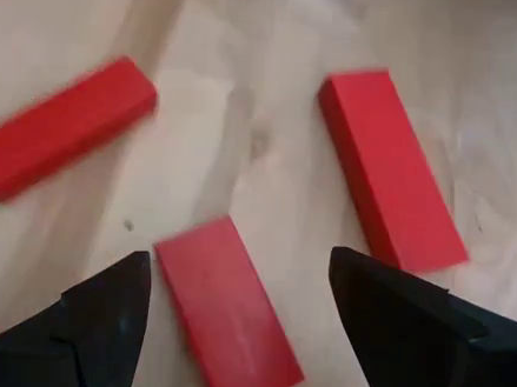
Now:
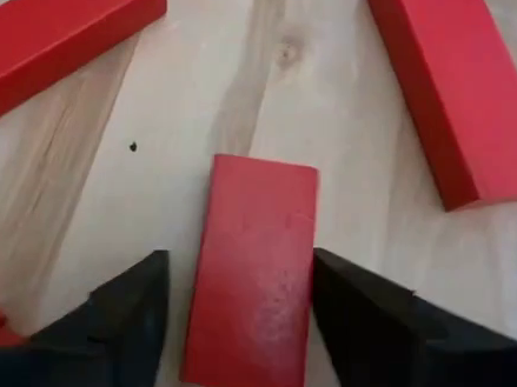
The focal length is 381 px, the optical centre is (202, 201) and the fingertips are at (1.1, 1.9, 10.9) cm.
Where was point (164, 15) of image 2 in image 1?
[156, 113]
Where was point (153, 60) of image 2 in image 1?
[146, 149]
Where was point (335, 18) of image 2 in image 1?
[293, 116]
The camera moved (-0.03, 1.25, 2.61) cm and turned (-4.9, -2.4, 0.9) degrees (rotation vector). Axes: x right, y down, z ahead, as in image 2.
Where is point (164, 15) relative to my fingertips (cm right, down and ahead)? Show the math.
Same point in image 1: (156, 113)
Lens distortion: small
With the camera's turn undone = (156, 113) rotated by (4.9, 2.4, -0.9) degrees = (170, 79)
Shift in y = 79 - 15 = 64 px
Pixels from centre = 79 - 201 = -122 px
Depth = (focal length * move down - pixels from centre * move ahead) / shift = (381 * 1.25 - (-122) * 2.61) / 64 = (476.25 - (-318.42)) / 64 = 794.67 / 64 = 12.4 cm
Right of the camera = (x - centre x) * depth / focal length = (164 - 202) * 12.4 / 381 = -1.2 cm
Down from the camera = (y - centre y) * depth / focal length = (15 - 201) * 12.4 / 381 = -6.1 cm
From the fingertips = (right, down, depth) - fingertips = (-1.2, -6.1, 12.4) - (1.1, 1.9, 10.9) = (-2.3, -8.0, 1.5) cm
Would the fingertips close on that exact spot? no
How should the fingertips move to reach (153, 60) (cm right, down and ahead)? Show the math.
Same point in image 1: (146, 149)
Lens distortion: small
With the camera's turn undone = (146, 149) rotated by (4.9, 2.4, -0.9) degrees = (160, 116)
Shift in y = 116 - 60 = 56 px
Pixels from centre = 116 - 201 = -85 px
Depth = (focal length * move down - pixels from centre * move ahead) / shift = (381 * 1.25 - (-85) * 2.61) / 56 = (476.25 - (-221.85)) / 56 = 698.1 / 56 = 12.5 cm
Right of the camera = (x - centre x) * depth / focal length = (153 - 202) * 12.5 / 381 = -1.6 cm
Down from the camera = (y - centre y) * depth / focal length = (60 - 201) * 12.5 / 381 = -4.6 cm
From the fingertips = (right, down, depth) - fingertips = (-1.6, -4.6, 12.5) - (1.1, 1.9, 10.9) = (-2.7, -6.5, 1.6) cm
Would the fingertips close on that exact spot? no
